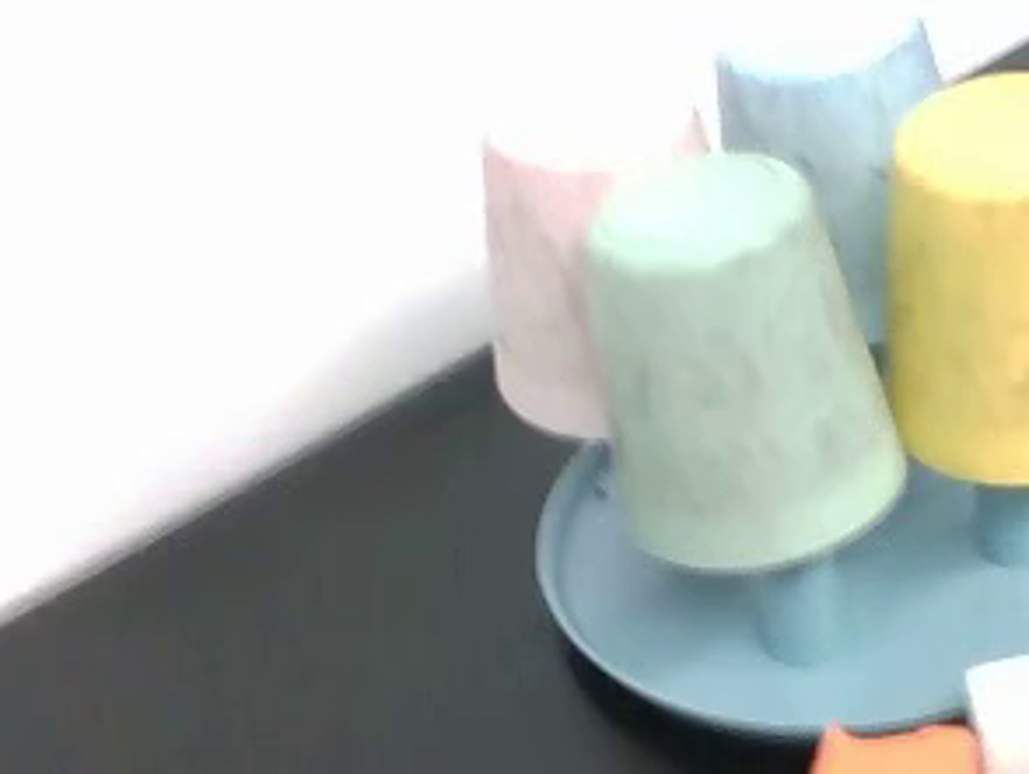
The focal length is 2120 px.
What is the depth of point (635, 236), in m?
0.52
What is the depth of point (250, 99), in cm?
66.7
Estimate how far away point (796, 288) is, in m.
0.52
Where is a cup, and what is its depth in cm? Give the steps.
Position in the image: (757, 446)
Opposite edges: (614, 454), (873, 368)
Size in pixels = √((873 - 614)² + (454 - 368)²) = 273 px
Actual size ≈ 7.1 cm
Distance from the camera = focal length · actual size / size in pixels = 2120 · 7.1 / 273 = 55.1 cm
